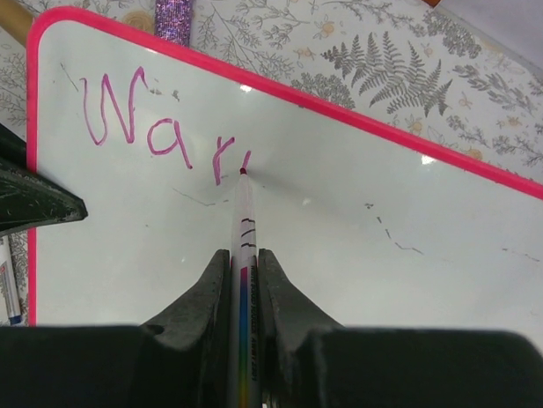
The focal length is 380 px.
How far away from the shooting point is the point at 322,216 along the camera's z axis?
7.81 inches

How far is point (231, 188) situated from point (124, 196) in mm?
65

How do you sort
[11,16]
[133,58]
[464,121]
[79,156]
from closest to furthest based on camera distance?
1. [133,58]
2. [79,156]
3. [11,16]
4. [464,121]

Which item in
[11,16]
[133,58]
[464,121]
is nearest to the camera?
[133,58]

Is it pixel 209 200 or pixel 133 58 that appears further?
pixel 209 200

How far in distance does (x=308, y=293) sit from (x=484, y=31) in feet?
1.465

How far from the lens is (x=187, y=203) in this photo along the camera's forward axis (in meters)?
0.207

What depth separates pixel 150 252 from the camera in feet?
0.755

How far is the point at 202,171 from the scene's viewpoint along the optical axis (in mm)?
196

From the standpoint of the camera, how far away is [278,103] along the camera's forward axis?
174 mm

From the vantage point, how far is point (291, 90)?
6.82 inches

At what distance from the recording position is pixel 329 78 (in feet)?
1.449

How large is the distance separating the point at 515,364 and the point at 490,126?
1.629 feet

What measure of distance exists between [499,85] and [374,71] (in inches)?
6.08

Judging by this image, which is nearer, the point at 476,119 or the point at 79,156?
the point at 79,156

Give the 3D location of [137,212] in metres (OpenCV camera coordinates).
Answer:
(-0.078, 0.005, 0.217)

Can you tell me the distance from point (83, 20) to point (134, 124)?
0.166 ft

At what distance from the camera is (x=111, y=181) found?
209 mm

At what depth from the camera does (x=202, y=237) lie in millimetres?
217

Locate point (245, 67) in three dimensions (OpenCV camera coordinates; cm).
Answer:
(-3.0, -15.3, 43.0)

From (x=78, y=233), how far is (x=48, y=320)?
0.091m

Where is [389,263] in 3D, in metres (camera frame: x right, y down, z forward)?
(0.062, 0.032, 0.207)

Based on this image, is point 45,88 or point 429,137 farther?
point 429,137
